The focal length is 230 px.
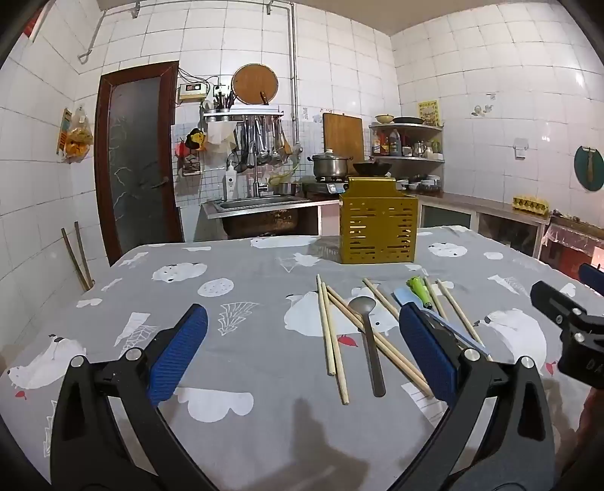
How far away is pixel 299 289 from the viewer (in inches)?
13.98

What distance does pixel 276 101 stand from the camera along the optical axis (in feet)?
5.214

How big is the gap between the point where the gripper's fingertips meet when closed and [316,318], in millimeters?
165

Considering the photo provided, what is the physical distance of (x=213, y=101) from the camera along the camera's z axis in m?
1.351

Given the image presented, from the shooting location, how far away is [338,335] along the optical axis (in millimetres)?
248

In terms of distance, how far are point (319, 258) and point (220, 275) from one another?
0.648ft

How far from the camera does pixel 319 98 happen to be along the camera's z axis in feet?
5.691

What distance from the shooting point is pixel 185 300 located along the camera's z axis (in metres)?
0.320

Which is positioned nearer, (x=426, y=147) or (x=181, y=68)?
(x=181, y=68)

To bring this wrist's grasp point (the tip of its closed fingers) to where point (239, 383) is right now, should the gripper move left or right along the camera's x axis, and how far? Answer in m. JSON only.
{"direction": "left", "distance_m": 0.057}

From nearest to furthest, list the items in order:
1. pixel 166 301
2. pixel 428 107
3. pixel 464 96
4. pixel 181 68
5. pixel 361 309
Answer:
pixel 361 309 < pixel 166 301 < pixel 181 68 < pixel 464 96 < pixel 428 107

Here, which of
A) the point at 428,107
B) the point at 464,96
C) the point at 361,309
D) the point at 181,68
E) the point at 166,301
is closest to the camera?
the point at 361,309

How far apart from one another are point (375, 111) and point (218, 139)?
160.0cm

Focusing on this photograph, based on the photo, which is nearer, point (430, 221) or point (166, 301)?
point (166, 301)

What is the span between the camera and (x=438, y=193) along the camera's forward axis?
69.02 inches

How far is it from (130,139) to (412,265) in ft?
5.866

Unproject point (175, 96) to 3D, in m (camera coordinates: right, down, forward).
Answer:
(-0.895, -1.022, 1.245)

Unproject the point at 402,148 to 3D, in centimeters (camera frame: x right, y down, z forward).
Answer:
(96.8, -88.0, 196.7)

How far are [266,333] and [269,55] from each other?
2015mm

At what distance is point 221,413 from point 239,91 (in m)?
1.828

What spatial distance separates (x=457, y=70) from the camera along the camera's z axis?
138.5 cm

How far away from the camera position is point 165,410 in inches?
5.30

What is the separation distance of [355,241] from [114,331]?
433mm

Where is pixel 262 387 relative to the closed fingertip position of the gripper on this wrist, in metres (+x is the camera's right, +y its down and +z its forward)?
(-0.035, 0.096, 0.047)

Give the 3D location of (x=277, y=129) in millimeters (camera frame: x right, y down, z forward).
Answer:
(-184, -831, 1604)

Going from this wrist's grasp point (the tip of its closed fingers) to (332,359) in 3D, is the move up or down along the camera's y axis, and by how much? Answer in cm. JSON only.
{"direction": "down", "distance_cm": 8.0}
